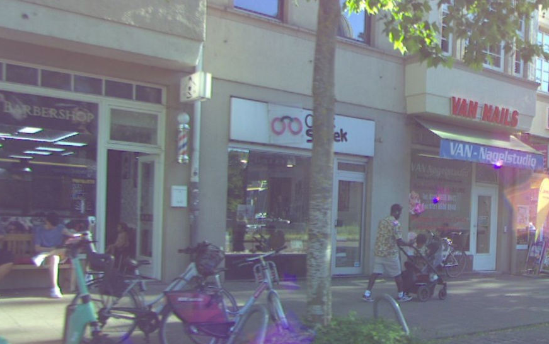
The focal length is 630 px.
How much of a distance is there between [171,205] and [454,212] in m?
10.4

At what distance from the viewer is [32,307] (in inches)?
338

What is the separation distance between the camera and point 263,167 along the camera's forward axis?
2228cm

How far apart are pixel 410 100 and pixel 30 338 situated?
9763mm

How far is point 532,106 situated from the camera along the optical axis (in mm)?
15658

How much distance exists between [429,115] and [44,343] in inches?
409

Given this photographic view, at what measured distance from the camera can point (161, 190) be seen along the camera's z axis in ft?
37.6

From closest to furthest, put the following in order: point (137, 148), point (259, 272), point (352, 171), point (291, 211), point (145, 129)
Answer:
point (259, 272), point (137, 148), point (145, 129), point (352, 171), point (291, 211)

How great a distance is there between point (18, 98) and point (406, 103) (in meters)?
7.89

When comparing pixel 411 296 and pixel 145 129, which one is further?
pixel 145 129

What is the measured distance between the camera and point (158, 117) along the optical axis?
11451 millimetres

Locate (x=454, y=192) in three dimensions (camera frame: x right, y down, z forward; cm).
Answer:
(557, 60, 1876)

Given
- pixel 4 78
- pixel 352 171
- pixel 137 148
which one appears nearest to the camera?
pixel 4 78

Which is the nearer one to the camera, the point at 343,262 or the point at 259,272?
the point at 259,272

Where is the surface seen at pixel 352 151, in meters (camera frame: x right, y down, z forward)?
(1.72, -0.42, 13.58)

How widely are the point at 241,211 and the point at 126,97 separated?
10.7 feet

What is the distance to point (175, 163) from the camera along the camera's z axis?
37.3 feet

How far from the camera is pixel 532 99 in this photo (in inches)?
617

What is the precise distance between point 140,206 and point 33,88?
9.17ft

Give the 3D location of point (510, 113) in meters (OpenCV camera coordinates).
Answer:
(5.93, -1.44, 15.22)

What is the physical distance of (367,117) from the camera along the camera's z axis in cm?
1357

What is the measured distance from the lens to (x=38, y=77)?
10471 mm

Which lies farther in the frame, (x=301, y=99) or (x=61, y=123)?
(x=301, y=99)
